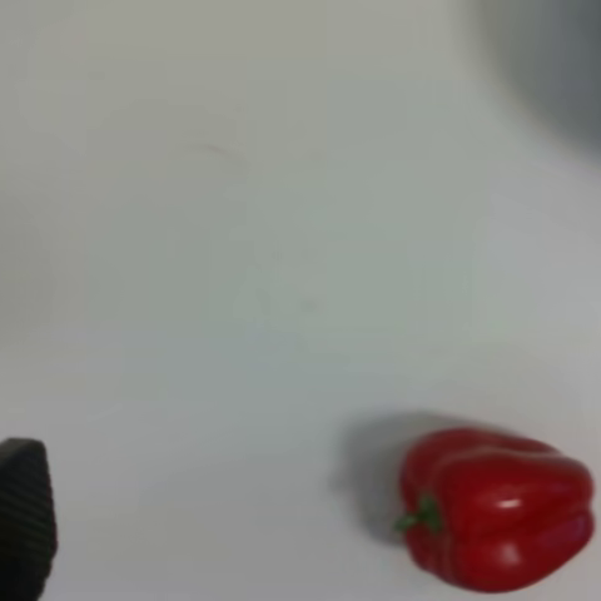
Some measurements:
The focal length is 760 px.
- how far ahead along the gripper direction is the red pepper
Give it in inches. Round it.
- About 6 inches.
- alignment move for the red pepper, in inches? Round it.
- 3 inches to the right, 5 inches down.
